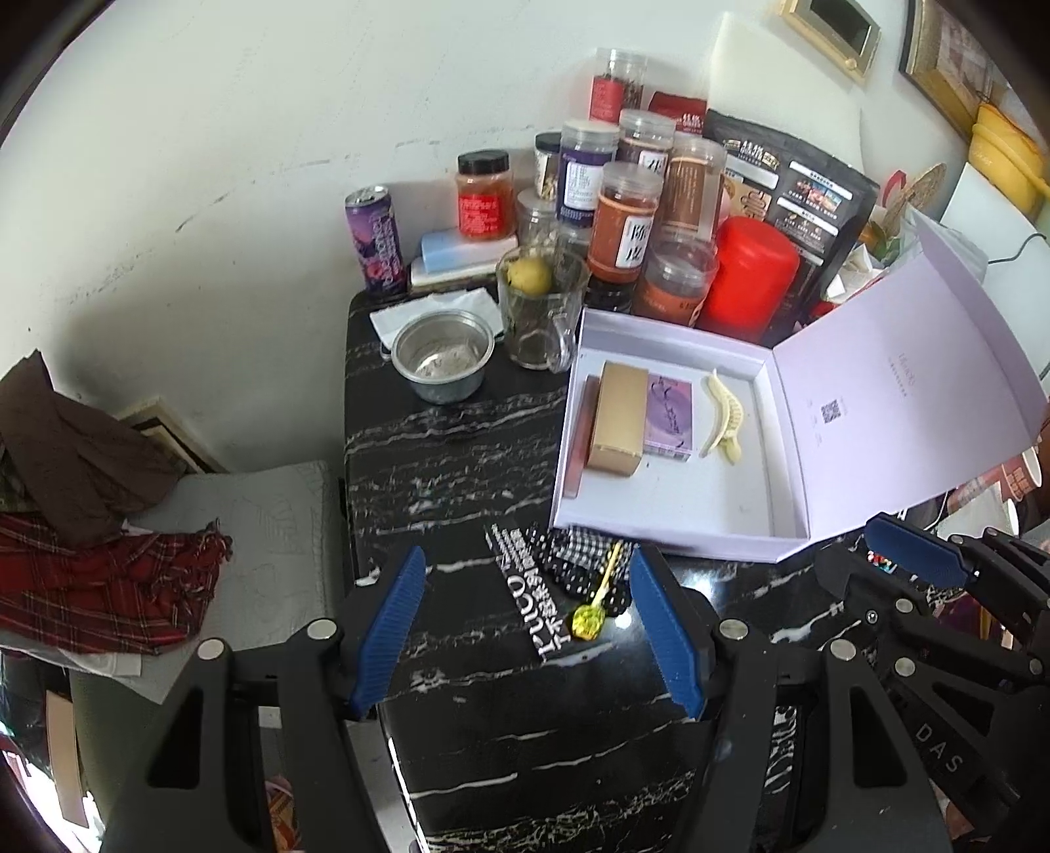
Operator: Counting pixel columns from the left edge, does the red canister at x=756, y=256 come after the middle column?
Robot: Yes
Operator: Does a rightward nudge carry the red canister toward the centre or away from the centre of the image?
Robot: Away from the centre
